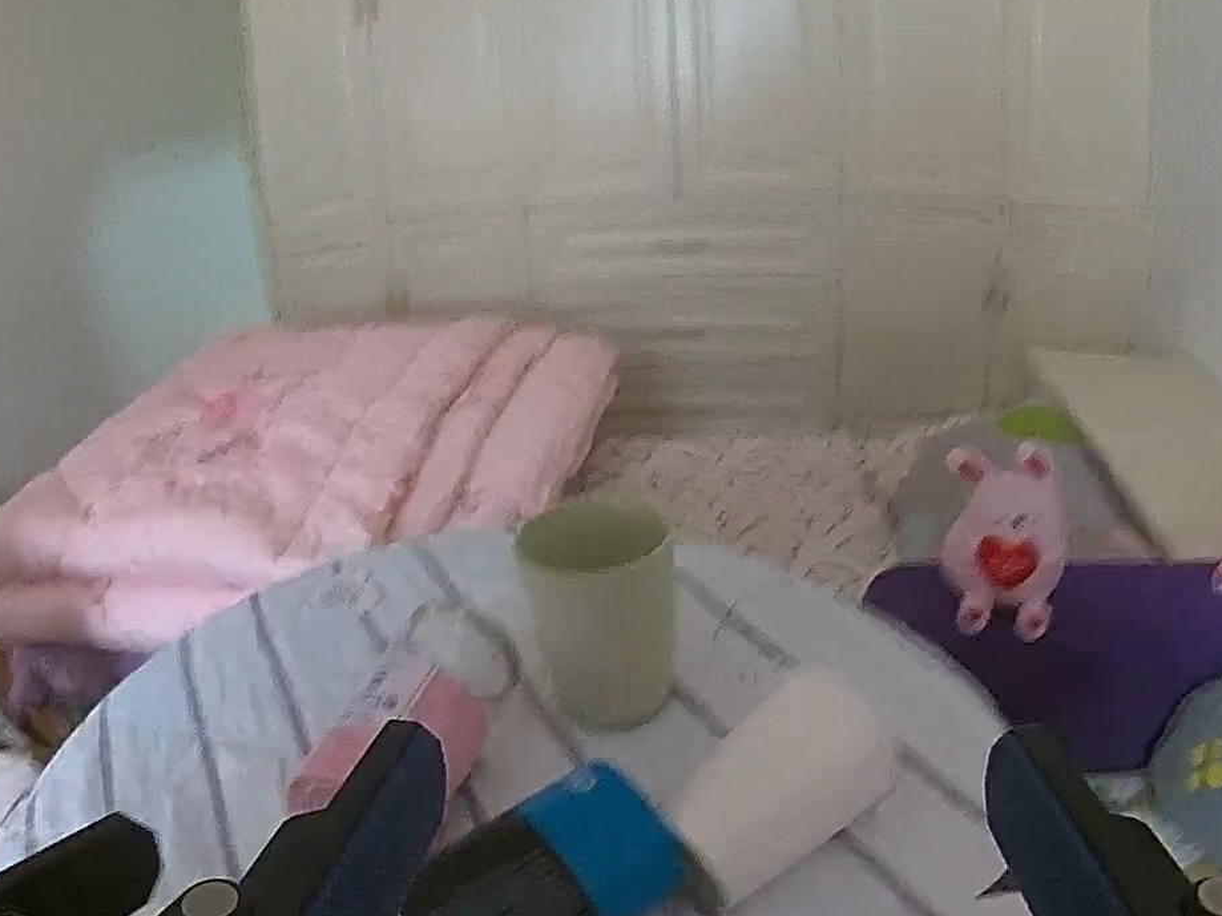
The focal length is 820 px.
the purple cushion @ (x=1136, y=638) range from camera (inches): 27.2
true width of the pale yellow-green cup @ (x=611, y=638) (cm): 6.8
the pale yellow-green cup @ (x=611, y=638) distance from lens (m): 0.380
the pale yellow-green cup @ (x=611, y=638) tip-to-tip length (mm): 118
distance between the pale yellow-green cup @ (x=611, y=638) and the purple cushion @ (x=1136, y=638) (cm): 54.7
